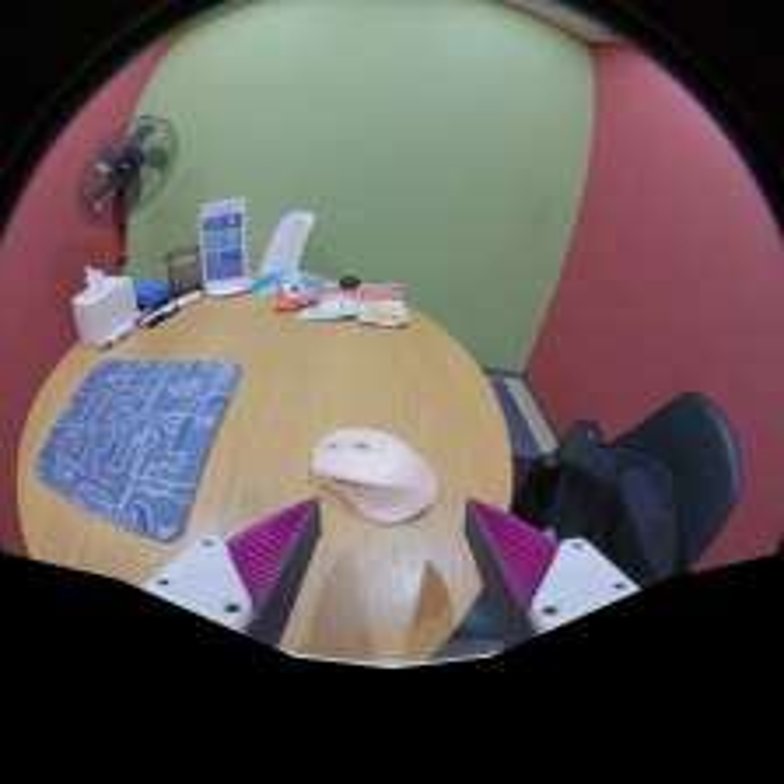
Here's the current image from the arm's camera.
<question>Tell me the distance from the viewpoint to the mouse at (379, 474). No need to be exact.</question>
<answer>24 cm</answer>
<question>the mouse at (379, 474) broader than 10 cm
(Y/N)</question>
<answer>N</answer>
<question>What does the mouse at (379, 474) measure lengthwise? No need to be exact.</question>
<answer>11 cm</answer>
